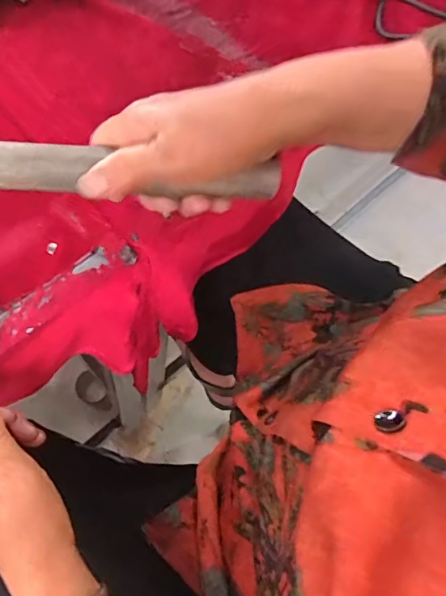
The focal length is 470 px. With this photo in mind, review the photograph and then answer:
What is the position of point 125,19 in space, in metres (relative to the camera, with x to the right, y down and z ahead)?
(-0.090, -0.253, 0.407)

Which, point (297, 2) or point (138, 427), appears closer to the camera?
point (297, 2)

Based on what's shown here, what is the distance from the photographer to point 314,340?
0.450 meters

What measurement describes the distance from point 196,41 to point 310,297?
25.3 cm

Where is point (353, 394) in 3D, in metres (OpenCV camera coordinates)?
(0.059, 0.045, 0.241)

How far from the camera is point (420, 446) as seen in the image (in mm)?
211

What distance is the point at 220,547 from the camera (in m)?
0.357

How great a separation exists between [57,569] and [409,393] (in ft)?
0.666

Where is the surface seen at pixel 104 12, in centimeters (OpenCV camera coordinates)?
(-10.9, -26.1, 40.7)

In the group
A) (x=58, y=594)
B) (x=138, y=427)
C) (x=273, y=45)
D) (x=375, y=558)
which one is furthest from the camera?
(x=138, y=427)

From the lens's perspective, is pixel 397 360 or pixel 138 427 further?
pixel 138 427

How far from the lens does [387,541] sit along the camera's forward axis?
20.1 cm

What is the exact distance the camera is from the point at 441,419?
0.710 ft

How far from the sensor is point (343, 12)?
0.450 m

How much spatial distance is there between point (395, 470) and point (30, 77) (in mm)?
389

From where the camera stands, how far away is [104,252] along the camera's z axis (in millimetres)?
330

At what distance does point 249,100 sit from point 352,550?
0.213 metres

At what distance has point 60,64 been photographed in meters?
0.379

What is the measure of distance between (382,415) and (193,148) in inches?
6.32

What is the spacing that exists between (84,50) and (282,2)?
0.202 metres

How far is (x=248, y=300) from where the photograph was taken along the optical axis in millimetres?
464

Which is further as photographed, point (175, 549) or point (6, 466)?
point (175, 549)

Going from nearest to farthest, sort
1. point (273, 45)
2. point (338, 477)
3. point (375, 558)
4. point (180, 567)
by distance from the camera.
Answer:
1. point (375, 558)
2. point (338, 477)
3. point (180, 567)
4. point (273, 45)
